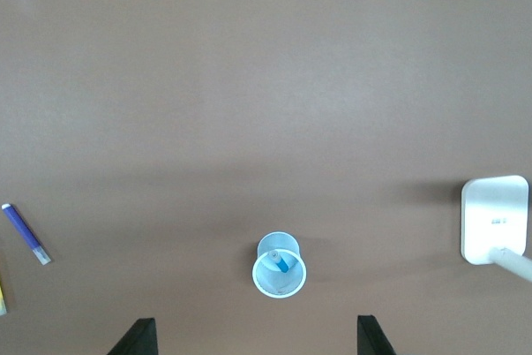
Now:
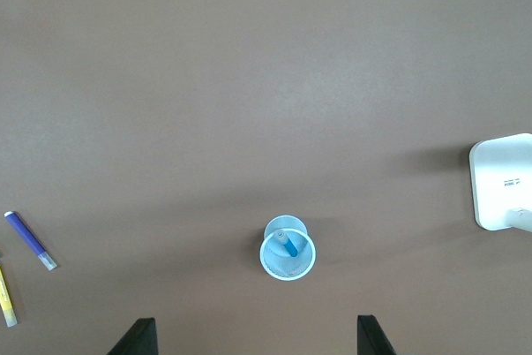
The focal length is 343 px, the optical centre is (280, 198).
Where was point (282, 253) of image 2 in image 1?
[274, 268]
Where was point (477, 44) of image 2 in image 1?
[481, 86]
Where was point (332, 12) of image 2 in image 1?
[344, 40]
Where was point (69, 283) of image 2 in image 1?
[61, 279]
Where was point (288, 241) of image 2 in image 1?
[280, 260]
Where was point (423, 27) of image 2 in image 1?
[432, 64]
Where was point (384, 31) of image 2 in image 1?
[393, 64]
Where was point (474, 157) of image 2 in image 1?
[466, 194]
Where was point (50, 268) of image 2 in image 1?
[44, 262]
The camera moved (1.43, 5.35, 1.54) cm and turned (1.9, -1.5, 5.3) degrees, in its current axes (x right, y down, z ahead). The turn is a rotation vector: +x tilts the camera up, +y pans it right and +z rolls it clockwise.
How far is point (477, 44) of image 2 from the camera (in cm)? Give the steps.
Same point in image 1: (481, 86)
Lens distortion: small
Without the rotation = (481, 86) rotated by (-1.9, 1.5, -5.3) degrees = (480, 78)
Shift in y = 78 - 44 = 34 px
Pixels from centre = 78 - 198 = -120 px
Depth = (focal length × move down - pixels from centre × move ahead) / shift = (343 × 5.35 - (-120) × 1.54) / 34 = (1835.05 - (-184.8)) / 34 = 2019.85 / 34 = 59.4 cm
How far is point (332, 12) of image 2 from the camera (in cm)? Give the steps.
Same point in image 1: (344, 40)
Lens distortion: small
Without the rotation = (344, 40) rotated by (-1.9, 1.5, -5.3) degrees = (338, 47)
Shift in y = 47 - 12 = 35 px
Pixels from centre = 47 - 198 = -151 px
Depth = (focal length × move down - pixels from centre × move ahead) / shift = (343 × 5.35 - (-151) × 1.54) / 35 = (1835.05 - (-232.54)) / 35 = 2067.59 / 35 = 59.1 cm
